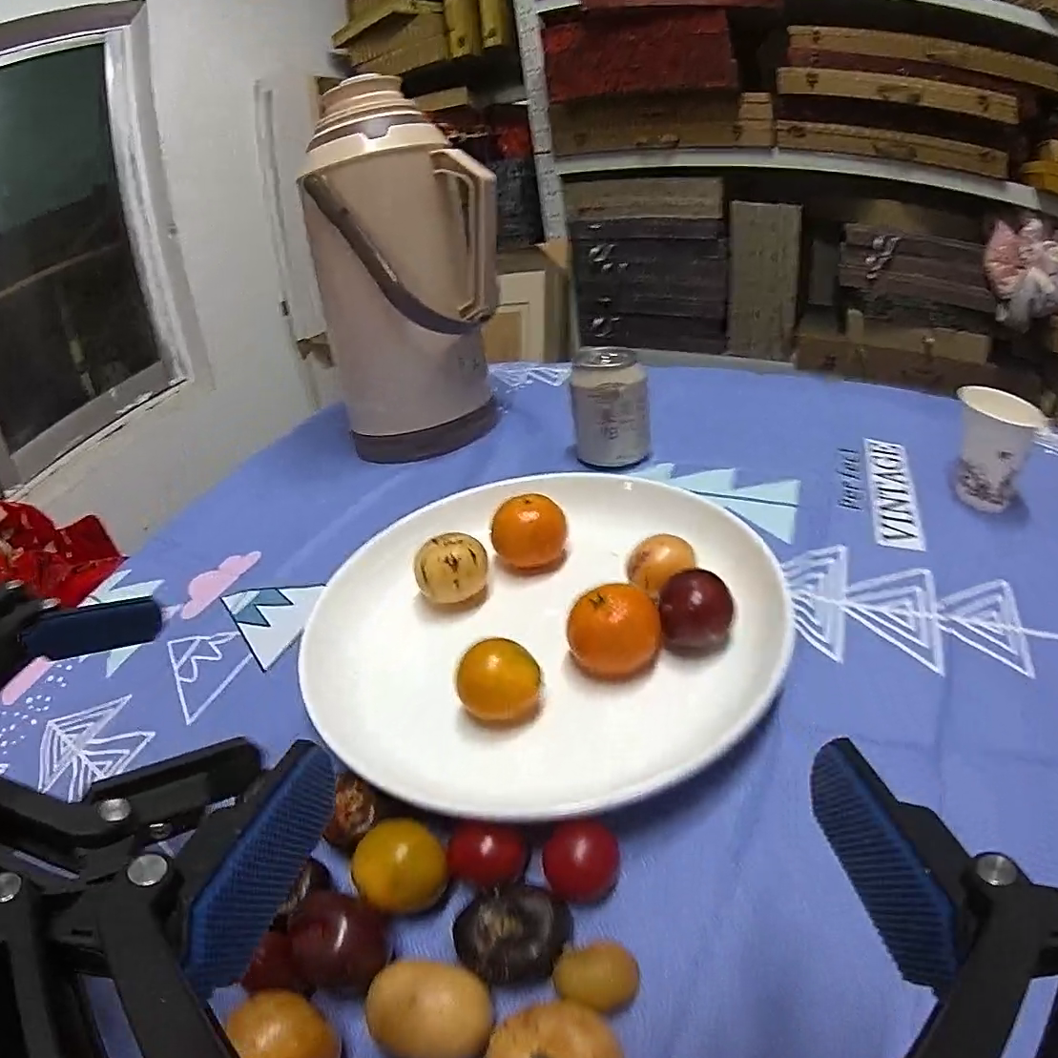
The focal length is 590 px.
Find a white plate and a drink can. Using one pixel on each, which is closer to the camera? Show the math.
White plate: pixel (381, 654), depth ≈ 31.9 cm
Drink can: pixel (609, 383), depth ≈ 43.6 cm
Compare the depths: 31.9 < 43.6
Closer to the camera: white plate
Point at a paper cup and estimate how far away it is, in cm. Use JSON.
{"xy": [1001, 426], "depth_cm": 33.3}
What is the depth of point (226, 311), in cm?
120.6
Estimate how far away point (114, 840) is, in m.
0.093
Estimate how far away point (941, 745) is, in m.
0.235
